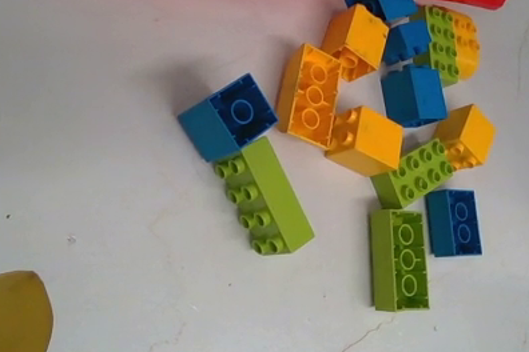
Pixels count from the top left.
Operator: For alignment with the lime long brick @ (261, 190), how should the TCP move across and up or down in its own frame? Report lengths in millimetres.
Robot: Left by 24 mm, down by 91 mm
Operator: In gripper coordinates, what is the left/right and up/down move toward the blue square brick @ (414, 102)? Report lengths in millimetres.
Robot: Right by 77 mm, down by 89 mm
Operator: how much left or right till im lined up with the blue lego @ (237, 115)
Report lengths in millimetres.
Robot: Left by 37 mm
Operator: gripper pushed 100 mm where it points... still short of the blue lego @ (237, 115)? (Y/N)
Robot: Y
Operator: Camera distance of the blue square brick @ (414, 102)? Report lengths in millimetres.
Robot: 372 mm
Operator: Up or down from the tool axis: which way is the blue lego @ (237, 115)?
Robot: Down
